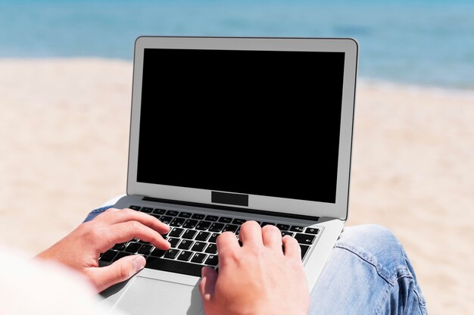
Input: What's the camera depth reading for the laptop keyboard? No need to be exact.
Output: Estimated at 1.1 meters.
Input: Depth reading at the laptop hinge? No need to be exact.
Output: The camera is 1.2 meters from the laptop hinge.
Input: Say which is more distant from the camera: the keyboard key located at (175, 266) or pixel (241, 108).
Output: Farther: pixel (241, 108)
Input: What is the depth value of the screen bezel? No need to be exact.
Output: About 1.2 meters.
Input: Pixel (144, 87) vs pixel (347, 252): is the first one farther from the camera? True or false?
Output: true
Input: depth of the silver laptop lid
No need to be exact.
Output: 1.2 meters from the camera.
